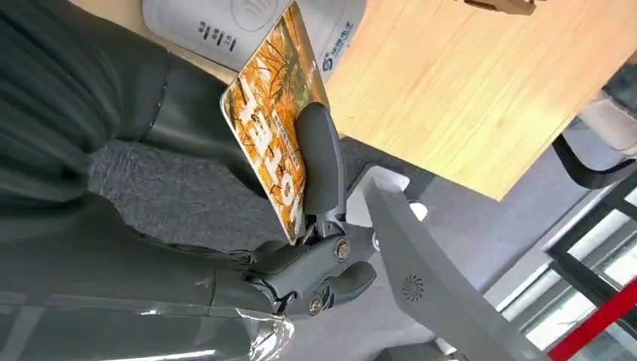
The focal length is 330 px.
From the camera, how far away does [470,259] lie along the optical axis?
2.49 meters

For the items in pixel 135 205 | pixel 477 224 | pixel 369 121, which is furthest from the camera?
pixel 477 224

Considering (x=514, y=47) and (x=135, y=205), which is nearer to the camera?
(x=514, y=47)

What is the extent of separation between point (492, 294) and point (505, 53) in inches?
129.11

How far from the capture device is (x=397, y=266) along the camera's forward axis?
1222 mm

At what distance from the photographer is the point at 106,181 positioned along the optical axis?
1.01m

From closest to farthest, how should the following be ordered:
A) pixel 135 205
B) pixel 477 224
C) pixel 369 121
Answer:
pixel 369 121 < pixel 135 205 < pixel 477 224

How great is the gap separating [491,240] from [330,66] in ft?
8.56

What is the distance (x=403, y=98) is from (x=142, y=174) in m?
0.98

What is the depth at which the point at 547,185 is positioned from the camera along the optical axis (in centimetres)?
229.5

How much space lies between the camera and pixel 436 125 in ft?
1.19

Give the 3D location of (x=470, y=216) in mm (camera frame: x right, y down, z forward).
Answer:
(984, 222, 2100)

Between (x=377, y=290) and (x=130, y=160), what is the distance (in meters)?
1.67

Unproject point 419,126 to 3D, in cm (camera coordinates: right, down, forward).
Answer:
(11.0, -6.1, 35.4)

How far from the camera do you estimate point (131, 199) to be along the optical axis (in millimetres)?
1086

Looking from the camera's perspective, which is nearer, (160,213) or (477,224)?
(160,213)

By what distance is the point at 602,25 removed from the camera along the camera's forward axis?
1.240 feet

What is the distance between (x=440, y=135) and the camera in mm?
377

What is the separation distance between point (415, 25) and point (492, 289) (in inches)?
131.82

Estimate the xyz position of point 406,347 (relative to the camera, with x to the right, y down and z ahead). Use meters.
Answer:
(0.808, 1.518, 2.973)

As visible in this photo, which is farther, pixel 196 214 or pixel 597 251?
pixel 597 251

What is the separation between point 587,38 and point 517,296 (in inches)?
135.08

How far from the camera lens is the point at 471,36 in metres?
0.31
